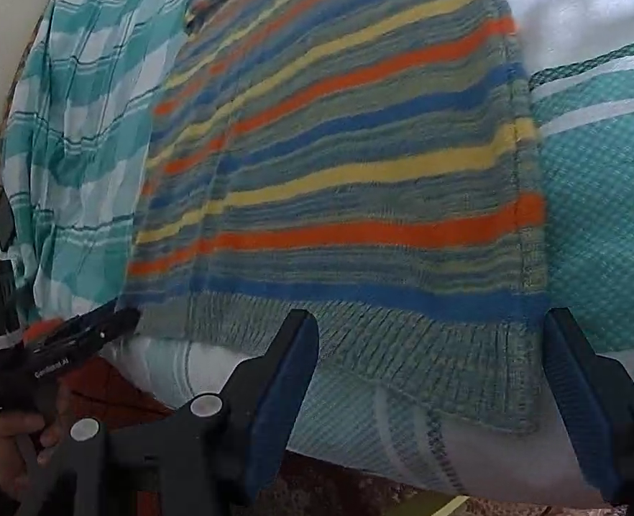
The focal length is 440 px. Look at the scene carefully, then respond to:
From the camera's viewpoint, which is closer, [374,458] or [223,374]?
[374,458]

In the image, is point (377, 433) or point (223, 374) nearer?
point (377, 433)

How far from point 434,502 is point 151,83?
0.618 meters

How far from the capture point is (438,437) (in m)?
0.132

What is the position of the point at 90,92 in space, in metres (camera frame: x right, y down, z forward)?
(-0.472, -0.301, 0.758)

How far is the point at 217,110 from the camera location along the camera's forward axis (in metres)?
0.315

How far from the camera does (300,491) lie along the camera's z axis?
859mm

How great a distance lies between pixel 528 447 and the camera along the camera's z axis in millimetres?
109

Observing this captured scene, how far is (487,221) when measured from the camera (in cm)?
12.9

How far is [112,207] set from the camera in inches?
19.57

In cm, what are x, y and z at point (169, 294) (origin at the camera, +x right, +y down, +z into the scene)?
(-10.7, 2.8, 30.6)

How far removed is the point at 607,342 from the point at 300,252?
5.41 inches

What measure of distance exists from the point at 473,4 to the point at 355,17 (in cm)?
7.8

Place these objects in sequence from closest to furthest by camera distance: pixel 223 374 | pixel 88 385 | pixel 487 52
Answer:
pixel 487 52, pixel 223 374, pixel 88 385

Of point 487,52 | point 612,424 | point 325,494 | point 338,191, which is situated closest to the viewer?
point 612,424

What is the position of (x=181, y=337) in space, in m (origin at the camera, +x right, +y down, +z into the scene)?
(-0.090, 0.052, 0.278)

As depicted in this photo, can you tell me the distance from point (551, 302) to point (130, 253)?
373 mm

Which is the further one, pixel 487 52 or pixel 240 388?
pixel 487 52

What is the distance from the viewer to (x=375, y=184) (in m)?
0.175

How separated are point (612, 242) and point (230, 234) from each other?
0.201 m

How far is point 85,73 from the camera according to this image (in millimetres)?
764

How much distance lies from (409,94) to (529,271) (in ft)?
0.316

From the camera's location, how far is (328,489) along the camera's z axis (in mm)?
801
